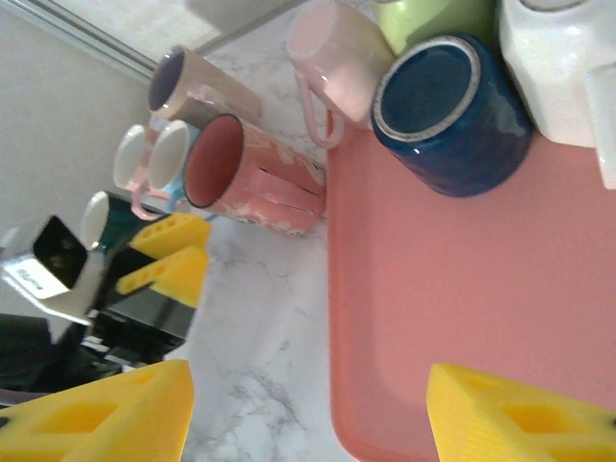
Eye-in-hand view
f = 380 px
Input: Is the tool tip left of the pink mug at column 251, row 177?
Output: No
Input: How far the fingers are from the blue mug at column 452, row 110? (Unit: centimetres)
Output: 18.5 centimetres
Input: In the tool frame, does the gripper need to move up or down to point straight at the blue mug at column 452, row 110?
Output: Up
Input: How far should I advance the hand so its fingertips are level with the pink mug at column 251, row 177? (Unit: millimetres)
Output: 223 millimetres
